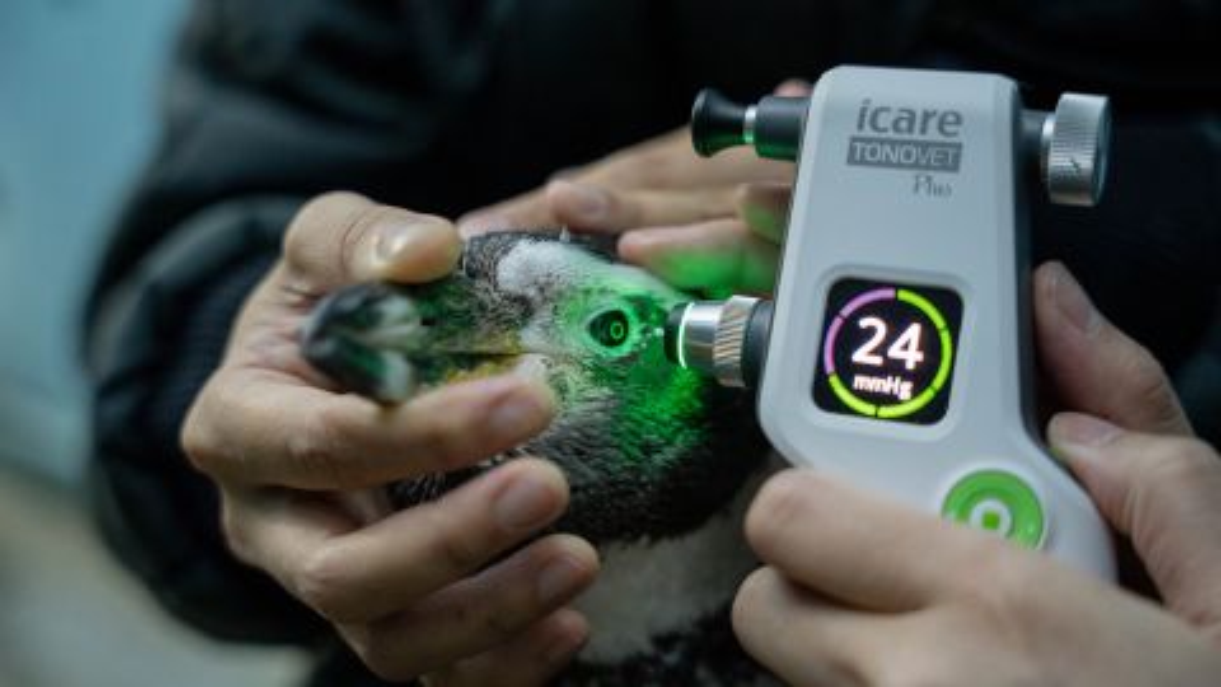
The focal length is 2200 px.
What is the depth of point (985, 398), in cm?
49.2
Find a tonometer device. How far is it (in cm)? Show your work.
Location: (906, 291)
Endpoints: (861, 67), (957, 520)
Apparent span = √((957 − 861)² + (520 − 67)²) = 463 px
Real span ≈ 10.5 cm
Distance = focal length × real span / apparent span = 2200 × 10.5 / 463 = 49.9 cm
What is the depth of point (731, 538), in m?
0.55
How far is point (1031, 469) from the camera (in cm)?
48.8
